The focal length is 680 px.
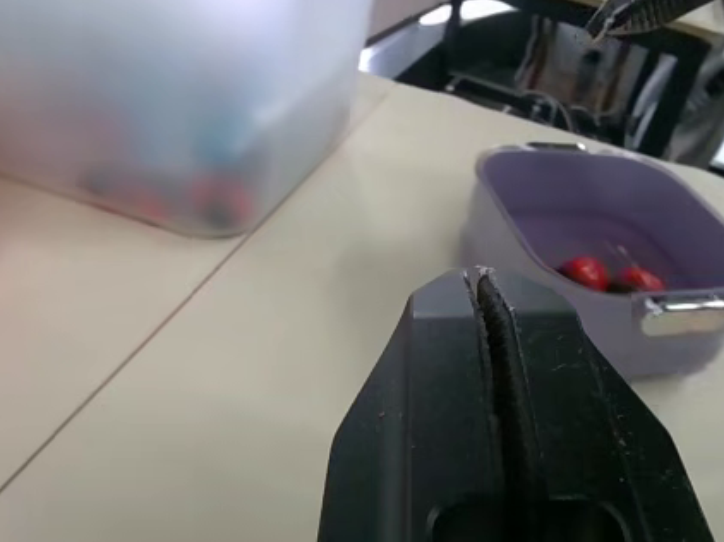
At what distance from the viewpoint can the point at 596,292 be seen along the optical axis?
12.42 inches

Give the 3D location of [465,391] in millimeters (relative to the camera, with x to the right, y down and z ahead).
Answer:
(10, 12, 65)

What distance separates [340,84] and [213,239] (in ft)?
0.500

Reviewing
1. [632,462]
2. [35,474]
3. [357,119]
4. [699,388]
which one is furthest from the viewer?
[357,119]

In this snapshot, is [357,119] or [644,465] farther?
[357,119]

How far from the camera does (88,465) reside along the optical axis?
11.61 inches

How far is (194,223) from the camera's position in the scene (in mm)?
416

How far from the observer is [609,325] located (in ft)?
1.070

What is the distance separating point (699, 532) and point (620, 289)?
340 millimetres

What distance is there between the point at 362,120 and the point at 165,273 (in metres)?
0.263

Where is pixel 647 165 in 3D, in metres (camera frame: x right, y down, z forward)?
(0.193, -0.071, 0.441)

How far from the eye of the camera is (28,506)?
0.277 m

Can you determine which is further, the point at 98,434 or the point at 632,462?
the point at 98,434

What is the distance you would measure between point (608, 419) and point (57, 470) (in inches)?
11.10

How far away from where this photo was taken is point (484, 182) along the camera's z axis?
0.380 m

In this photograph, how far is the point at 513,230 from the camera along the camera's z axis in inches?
13.53

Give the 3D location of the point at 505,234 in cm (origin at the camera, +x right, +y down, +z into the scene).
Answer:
(7.6, -2.0, 35.3)

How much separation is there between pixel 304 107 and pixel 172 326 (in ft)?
0.538

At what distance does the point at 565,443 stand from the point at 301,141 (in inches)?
16.37

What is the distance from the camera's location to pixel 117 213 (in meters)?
0.432

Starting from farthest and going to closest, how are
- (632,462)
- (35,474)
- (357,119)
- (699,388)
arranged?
(357,119)
(699,388)
(35,474)
(632,462)

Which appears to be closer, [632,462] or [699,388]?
[632,462]

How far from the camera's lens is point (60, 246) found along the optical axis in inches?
15.92
